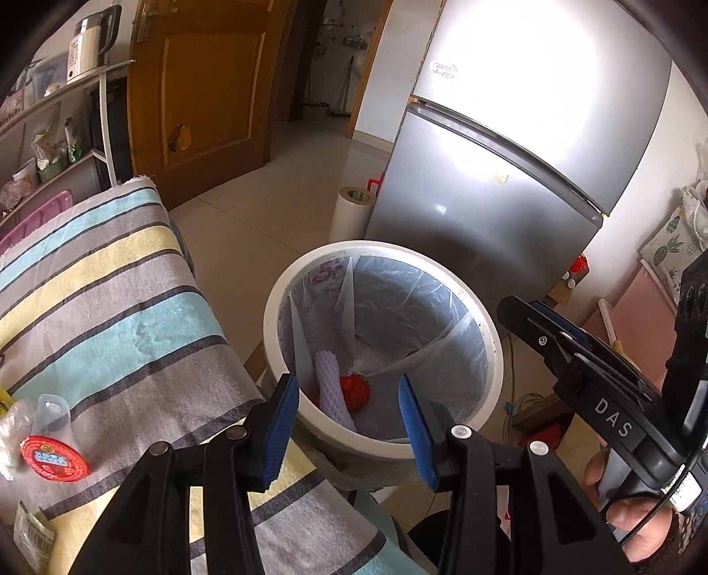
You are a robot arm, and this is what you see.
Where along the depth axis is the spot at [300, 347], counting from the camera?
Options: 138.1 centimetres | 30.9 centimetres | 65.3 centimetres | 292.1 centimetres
30.9 centimetres
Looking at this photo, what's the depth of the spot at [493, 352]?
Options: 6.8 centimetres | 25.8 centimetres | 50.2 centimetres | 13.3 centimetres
25.8 centimetres
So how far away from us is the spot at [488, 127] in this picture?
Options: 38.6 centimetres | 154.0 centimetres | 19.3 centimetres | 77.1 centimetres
38.6 centimetres
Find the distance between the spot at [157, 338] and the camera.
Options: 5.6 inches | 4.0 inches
5.6 inches
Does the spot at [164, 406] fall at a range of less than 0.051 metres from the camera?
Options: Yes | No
No
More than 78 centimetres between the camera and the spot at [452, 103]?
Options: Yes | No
No
